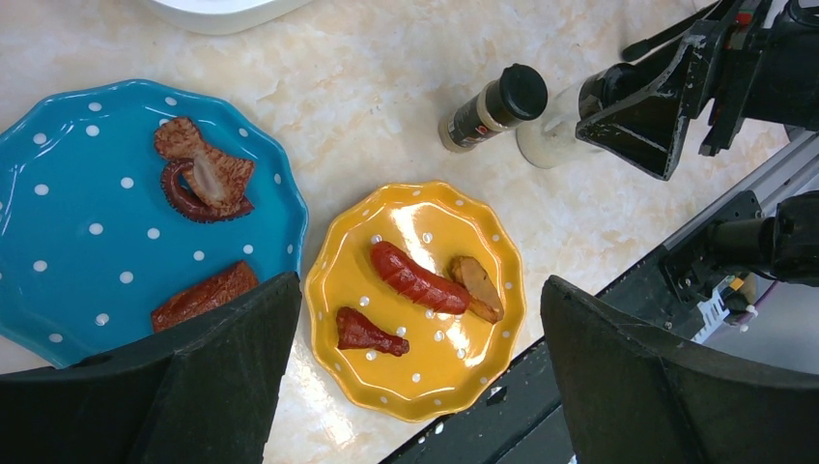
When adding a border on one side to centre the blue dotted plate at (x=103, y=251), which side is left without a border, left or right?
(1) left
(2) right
2
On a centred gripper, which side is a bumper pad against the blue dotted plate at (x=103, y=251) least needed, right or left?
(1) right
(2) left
1
